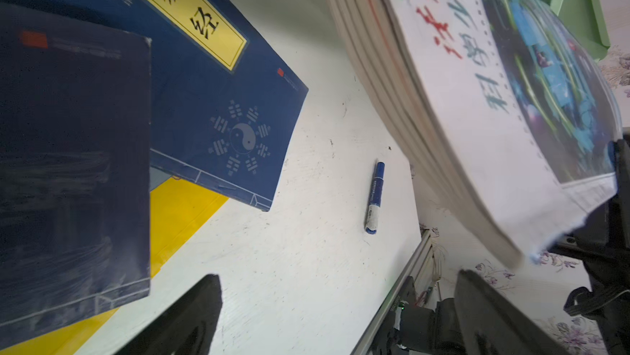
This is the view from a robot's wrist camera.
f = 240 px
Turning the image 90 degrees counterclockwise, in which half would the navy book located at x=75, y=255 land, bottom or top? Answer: bottom
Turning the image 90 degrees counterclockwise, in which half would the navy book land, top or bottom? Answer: bottom
